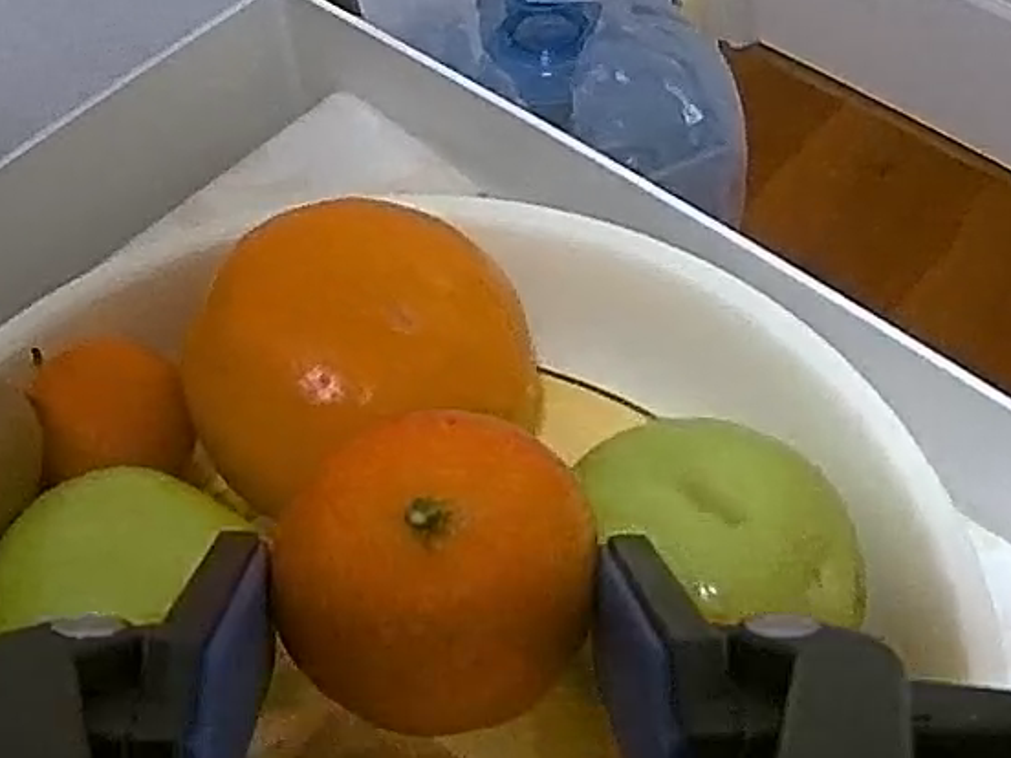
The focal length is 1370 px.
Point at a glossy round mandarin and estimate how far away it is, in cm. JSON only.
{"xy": [434, 566], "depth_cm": 12.9}
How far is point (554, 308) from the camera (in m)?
0.262
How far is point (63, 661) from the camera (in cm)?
9.2
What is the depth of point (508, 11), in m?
0.872
